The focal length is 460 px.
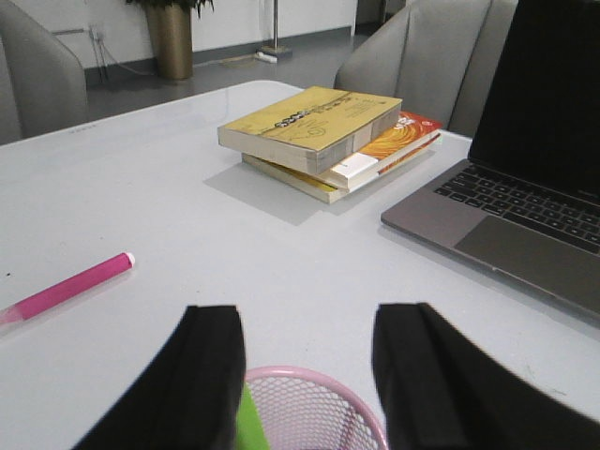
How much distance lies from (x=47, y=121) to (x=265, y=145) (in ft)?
2.16

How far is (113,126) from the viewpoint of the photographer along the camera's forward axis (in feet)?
2.30

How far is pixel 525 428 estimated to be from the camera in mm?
69

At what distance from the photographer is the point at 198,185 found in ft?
1.82

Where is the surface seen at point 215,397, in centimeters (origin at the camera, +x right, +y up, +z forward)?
(-1.4, -3.2, 8.2)

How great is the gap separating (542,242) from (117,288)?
0.40 metres

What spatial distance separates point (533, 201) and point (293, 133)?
0.929 ft

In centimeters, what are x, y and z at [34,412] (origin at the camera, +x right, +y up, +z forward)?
(-16.8, -12.7, 29.7)

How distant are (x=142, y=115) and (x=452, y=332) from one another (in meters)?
0.73

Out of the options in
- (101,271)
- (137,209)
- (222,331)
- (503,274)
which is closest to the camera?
(222,331)

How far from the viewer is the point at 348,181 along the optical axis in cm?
50.7

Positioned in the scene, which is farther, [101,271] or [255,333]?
[101,271]

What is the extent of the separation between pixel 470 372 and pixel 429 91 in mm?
1000

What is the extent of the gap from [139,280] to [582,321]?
374 mm

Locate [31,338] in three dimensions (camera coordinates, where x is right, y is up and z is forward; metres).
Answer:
(-0.198, -0.093, 0.347)

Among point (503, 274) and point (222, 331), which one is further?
point (503, 274)

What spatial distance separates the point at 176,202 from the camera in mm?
518

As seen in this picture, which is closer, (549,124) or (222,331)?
(222,331)

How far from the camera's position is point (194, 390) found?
0.275ft

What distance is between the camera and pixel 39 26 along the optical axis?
91.7 cm

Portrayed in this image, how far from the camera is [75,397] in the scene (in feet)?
1.01

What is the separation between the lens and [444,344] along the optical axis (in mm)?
93

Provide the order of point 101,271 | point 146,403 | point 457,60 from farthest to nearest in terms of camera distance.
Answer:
point 457,60 > point 101,271 > point 146,403
